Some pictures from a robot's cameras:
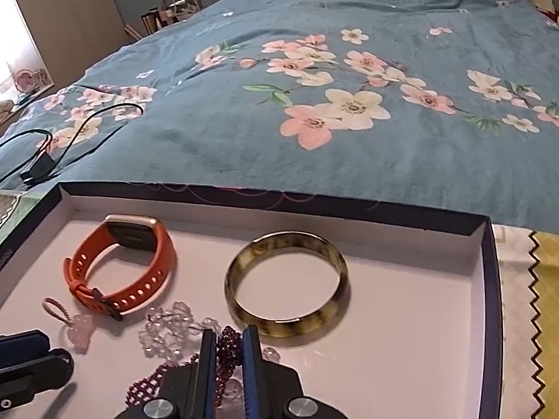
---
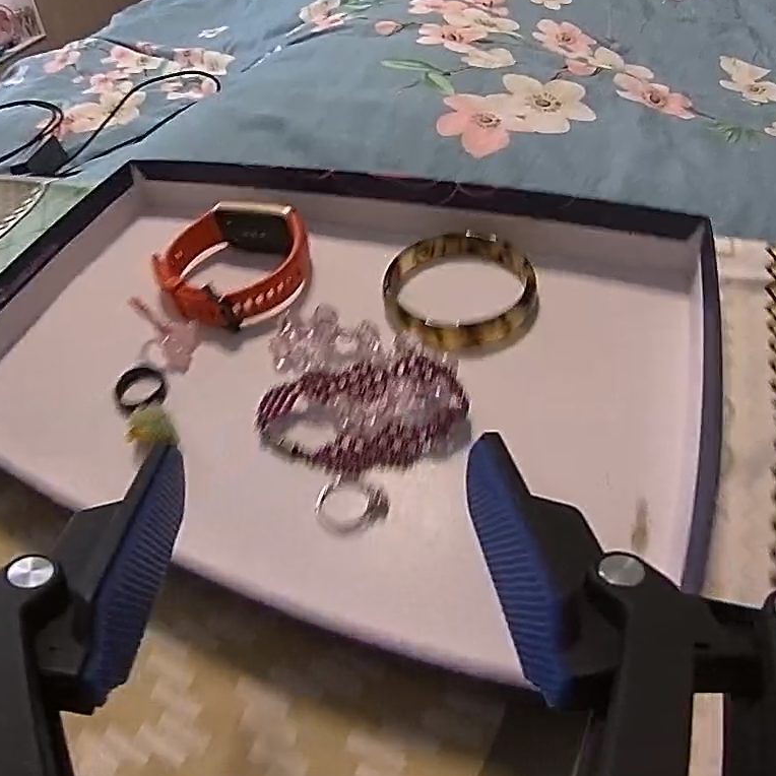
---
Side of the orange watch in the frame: left.
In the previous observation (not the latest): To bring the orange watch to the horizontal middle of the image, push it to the right.
